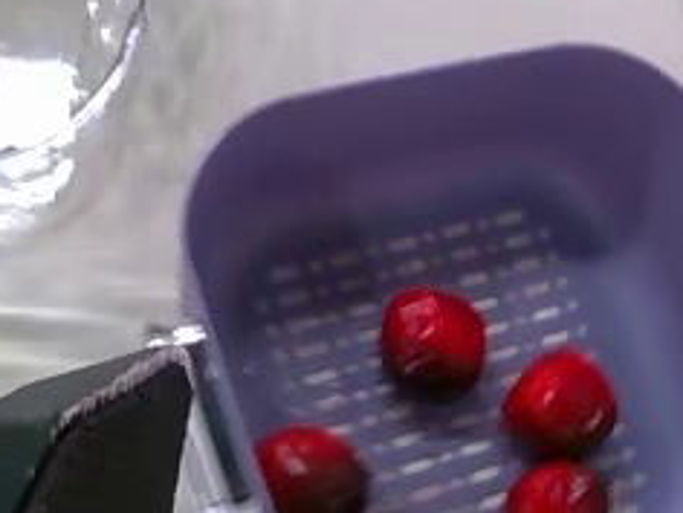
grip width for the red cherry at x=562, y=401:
28mm
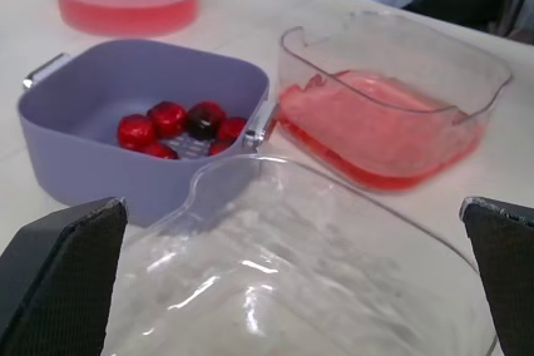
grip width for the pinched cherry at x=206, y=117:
26mm
